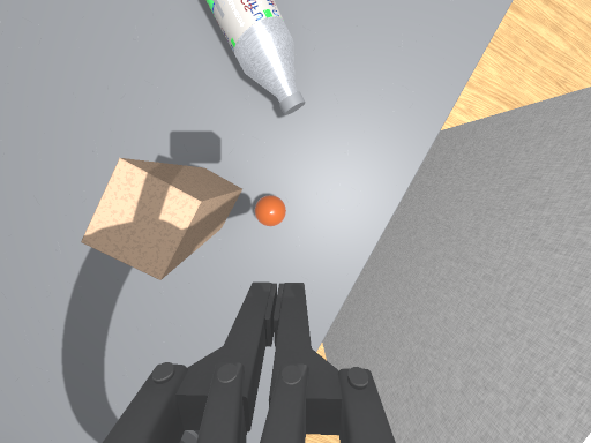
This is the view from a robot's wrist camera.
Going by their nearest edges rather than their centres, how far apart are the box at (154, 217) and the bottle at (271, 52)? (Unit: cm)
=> 11cm.
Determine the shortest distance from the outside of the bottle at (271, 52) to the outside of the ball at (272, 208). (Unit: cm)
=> 10cm.
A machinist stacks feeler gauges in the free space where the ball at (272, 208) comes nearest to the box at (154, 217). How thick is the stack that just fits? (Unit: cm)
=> 3cm.
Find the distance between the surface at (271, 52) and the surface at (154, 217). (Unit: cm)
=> 22cm.
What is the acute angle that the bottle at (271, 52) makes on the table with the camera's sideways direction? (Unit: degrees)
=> 61°.
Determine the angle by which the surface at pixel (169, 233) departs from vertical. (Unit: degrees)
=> 90°.
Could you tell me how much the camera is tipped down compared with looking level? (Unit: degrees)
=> 79°.
